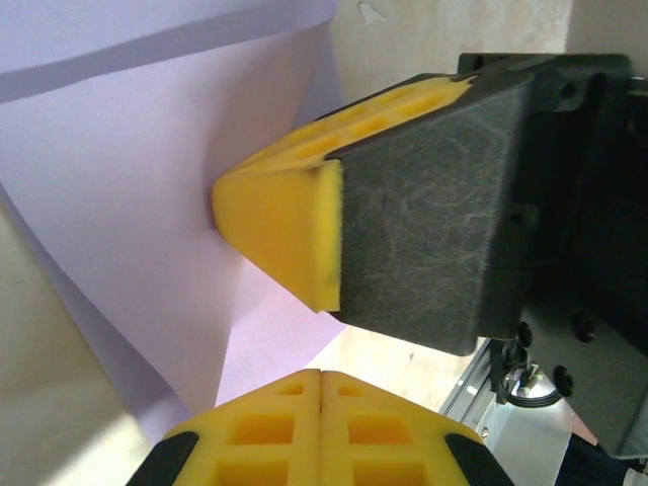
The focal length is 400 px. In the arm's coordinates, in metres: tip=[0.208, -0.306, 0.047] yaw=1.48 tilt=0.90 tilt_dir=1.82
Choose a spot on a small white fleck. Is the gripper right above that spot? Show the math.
Small white fleck: pixel (372, 15)
Going straight down, the gripper lands at: (233, 350)
Offset right in the picture ≈ 0.060 m
Offset up in the picture ≈ 0.104 m
Picture right, in the arm's axes = (cos(yaw), sin(yaw)) = (cos(1.48), sin(1.48)) = (0.091, 0.996)
Picture up, in the arm's axes = (-sin(yaw), cos(yaw)) = (-0.996, 0.091)
Move = offset right * picture right + offset up * picture up = 0.060 * (0.091, 0.996) + 0.104 * (-0.996, 0.091) = (-0.098, 0.069) m
Target = tip + move = (0.208, -0.306) + (-0.098, 0.069) = (0.110, -0.237) m
Length of the move = sqrt((-0.098)^2 + 0.069^2) = 0.120 m
Lined up (within 0.02 m)? 0.120 >= 0.02, so no
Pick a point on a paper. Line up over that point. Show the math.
Paper: pixel (117, 142)
Going straight down, the gripper lands at: (233, 350)
Offset right in the picture ≈ -0.027 m
Offset up in the picture ≈ 0.057 m
Picture right, in the arm's axes = (cos(yaw), sin(yaw)) = (cos(1.48), sin(1.48)) = (0.091, 0.996)
Picture up, in the arm's axes = (-sin(yaw), cos(yaw)) = (-0.996, 0.091)
Move = offset right * picture right + offset up * picture up = -0.027 * (0.091, 0.996) + 0.057 * (-0.996, 0.091) = (-0.059, -0.022) m
Target = tip + move = (0.208, -0.306) + (-0.059, -0.022) = (0.149, -0.328) m
Length of the move = sqrt((-0.059)^2 + (-0.022)^2) = 0.063 m
Lined up before the move (within 0.02 m)? 0.063 >= 0.02, so no
